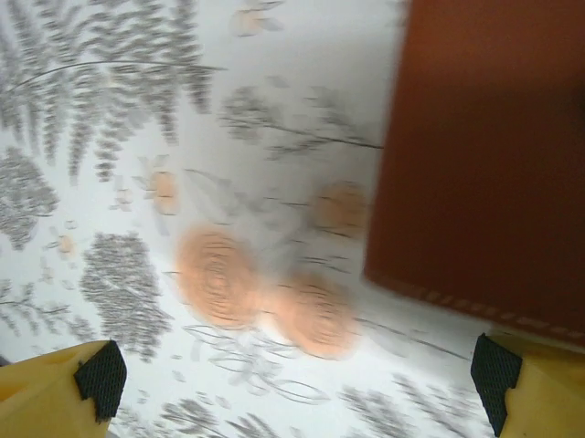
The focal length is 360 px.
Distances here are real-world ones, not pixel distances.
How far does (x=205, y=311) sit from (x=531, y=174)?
0.391ft

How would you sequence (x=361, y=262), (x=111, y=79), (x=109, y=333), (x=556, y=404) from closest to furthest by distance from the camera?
(x=556, y=404) → (x=361, y=262) → (x=111, y=79) → (x=109, y=333)

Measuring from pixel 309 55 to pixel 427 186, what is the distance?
51 millimetres

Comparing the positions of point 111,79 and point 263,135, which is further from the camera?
point 111,79

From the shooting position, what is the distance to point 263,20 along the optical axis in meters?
0.11

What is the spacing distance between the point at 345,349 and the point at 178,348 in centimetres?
7.8

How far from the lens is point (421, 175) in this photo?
0.09m

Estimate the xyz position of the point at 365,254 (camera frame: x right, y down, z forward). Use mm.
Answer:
(21, 11, 108)

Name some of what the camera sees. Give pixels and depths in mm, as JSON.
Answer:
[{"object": "card holder", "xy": [494, 155], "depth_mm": 81}]

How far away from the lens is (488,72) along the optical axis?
0.263ft

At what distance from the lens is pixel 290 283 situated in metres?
0.12

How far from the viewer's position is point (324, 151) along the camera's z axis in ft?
0.35

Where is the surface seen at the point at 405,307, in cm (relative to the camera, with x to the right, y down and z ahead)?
(3.3, 2.6, 10.5)

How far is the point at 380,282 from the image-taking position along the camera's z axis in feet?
0.34

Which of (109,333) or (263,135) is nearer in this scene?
(263,135)

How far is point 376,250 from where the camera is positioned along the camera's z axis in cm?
10.3

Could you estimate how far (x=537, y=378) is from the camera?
0.07 meters

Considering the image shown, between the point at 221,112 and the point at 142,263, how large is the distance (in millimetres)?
77
